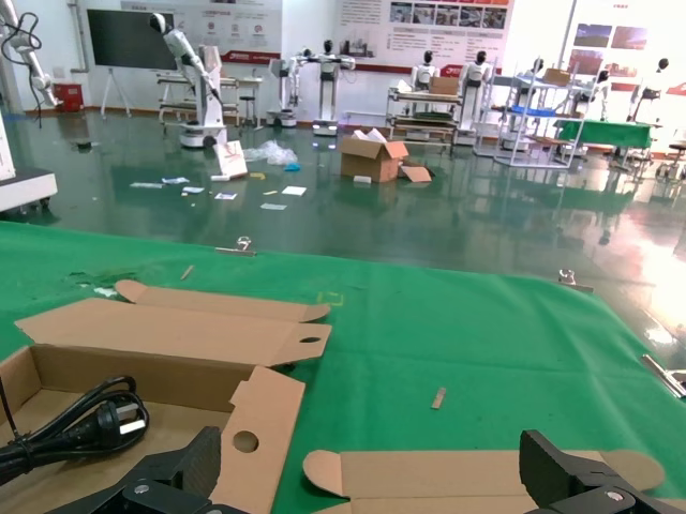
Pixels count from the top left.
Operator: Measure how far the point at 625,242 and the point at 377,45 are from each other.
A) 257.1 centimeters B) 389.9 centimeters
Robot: B
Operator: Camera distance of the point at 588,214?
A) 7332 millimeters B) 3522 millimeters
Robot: B
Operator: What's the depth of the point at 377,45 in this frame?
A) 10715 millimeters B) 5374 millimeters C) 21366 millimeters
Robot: B
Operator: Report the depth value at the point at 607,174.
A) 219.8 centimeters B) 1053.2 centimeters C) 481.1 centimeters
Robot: C
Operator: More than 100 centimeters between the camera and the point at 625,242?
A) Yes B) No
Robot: A
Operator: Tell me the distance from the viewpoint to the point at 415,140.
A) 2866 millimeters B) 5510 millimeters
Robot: B
